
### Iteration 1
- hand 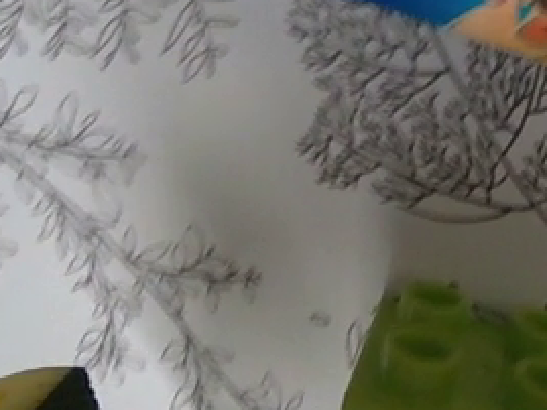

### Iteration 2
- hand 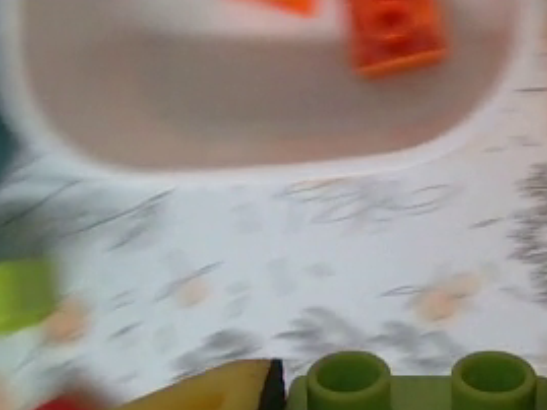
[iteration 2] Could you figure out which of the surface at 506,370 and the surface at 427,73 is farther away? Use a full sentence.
Between the surface at 427,73 and the surface at 506,370, the one that lies farther from the camera is the surface at 427,73.
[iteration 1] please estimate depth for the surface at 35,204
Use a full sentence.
From the lens, the surface at 35,204 is about 0.135 metres away.
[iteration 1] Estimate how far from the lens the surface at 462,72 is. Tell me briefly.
The depth at the surface at 462,72 is 0.110 metres.
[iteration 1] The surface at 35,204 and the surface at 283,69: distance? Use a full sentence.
The surface at 283,69 lies at a distance from the surface at 35,204 of about 0.047 metres.
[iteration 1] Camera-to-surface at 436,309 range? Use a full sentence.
The surface at 436,309 lies at roughly 0.110 metres from the camera.
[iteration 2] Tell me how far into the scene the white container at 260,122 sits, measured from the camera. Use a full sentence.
From where the picture was taken, the white container at 260,122 is about 0.294 metres away.
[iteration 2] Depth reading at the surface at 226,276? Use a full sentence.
Relative to the camera, the surface at 226,276 sits at a depth of 0.299 metres.
